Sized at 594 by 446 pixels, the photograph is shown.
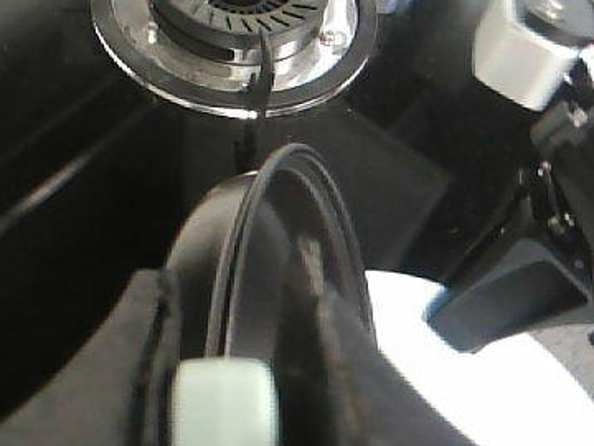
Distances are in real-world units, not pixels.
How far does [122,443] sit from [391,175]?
0.39 meters

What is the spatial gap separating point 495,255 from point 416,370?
0.06m

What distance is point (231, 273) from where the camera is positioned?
0.14m

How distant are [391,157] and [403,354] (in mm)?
144

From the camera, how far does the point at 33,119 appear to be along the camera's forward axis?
42.7 cm

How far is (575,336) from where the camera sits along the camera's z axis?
43.3 cm

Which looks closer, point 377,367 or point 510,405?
point 377,367

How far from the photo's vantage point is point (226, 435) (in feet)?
0.31

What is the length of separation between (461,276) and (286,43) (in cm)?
18.4

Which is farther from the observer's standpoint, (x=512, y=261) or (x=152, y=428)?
(x=512, y=261)

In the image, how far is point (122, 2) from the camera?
474mm

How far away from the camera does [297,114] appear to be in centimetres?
46.5

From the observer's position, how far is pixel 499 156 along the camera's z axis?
0.48m

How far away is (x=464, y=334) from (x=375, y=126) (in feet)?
0.53

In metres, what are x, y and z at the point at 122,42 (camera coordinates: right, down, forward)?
(-0.102, -0.105, 0.461)

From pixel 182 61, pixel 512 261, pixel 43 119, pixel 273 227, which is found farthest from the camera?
pixel 182 61

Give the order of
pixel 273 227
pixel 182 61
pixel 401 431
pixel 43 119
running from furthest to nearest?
pixel 182 61 → pixel 43 119 → pixel 273 227 → pixel 401 431

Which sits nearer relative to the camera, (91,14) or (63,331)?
(63,331)

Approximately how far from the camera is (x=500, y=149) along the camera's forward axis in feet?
1.58

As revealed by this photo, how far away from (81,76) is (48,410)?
0.40m

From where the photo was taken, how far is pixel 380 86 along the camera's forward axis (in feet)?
1.61

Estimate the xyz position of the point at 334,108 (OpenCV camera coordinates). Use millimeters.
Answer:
(22, -67, 474)

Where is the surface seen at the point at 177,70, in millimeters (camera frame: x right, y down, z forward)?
(-69, -87, 456)
